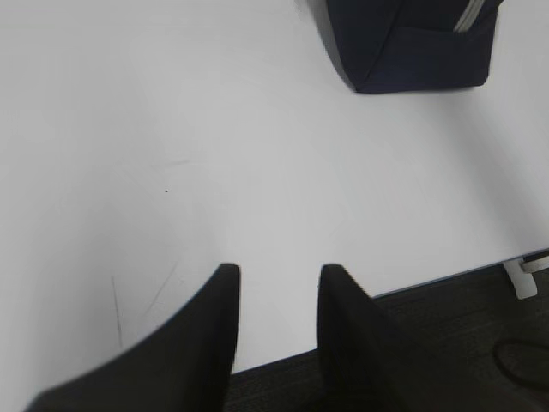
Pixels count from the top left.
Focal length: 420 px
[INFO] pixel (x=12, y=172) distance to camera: 374 mm.
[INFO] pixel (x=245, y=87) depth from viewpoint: 426 mm.
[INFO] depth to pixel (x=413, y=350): 76 mm.
